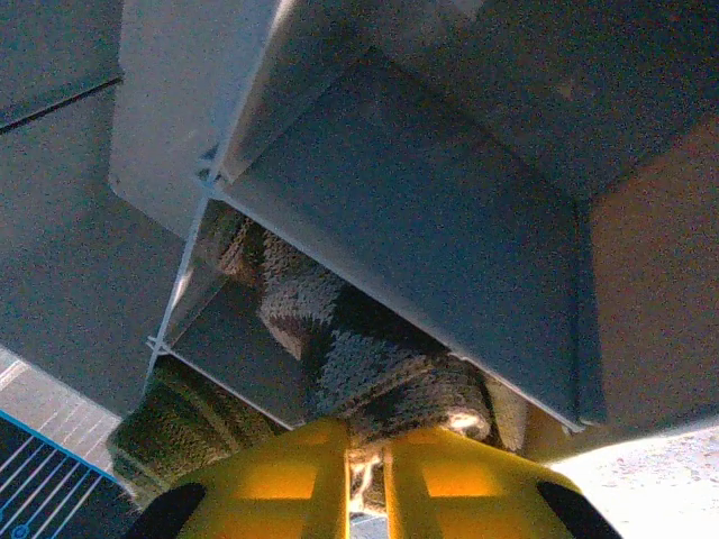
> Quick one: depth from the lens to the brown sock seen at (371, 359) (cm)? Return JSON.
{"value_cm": 8}
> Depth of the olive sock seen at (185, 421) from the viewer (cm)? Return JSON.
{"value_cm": 11}
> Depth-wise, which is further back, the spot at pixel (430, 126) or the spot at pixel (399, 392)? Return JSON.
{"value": "spot at pixel (430, 126)"}
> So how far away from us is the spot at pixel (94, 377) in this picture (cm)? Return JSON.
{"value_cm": 14}
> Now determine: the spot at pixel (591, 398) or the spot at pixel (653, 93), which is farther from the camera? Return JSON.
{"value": "spot at pixel (653, 93)"}
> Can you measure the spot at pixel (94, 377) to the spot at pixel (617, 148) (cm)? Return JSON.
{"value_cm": 17}
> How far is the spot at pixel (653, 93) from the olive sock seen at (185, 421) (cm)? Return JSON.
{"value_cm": 14}
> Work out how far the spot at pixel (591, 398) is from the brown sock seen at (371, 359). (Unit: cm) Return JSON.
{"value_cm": 4}
